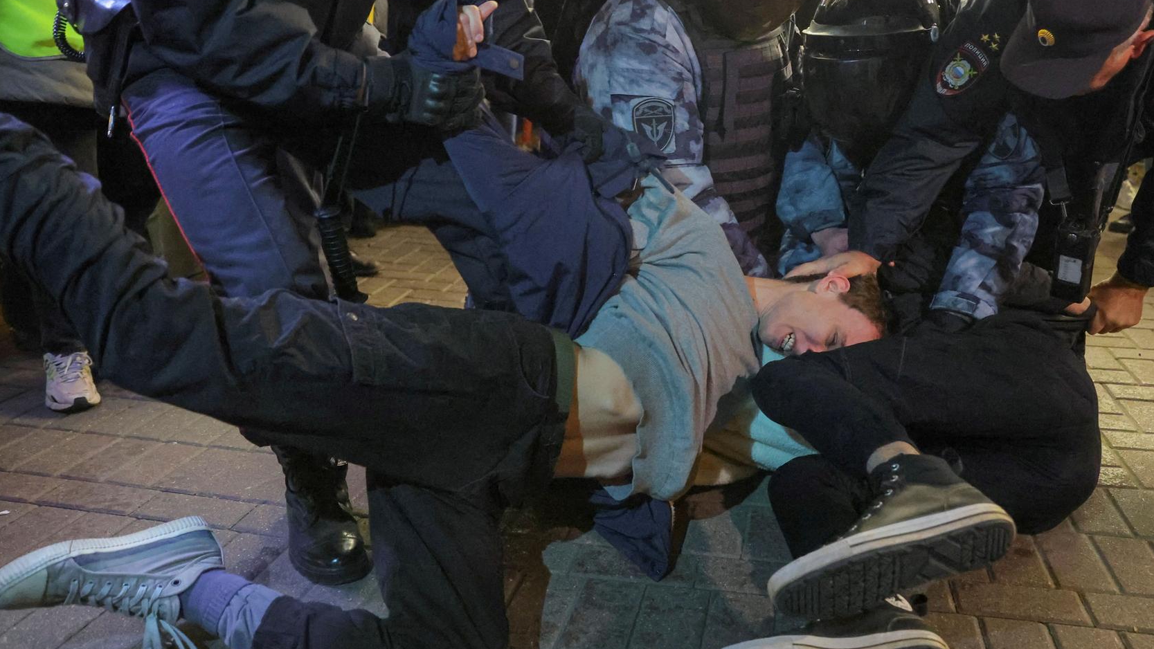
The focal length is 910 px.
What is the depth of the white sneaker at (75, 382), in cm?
317.6
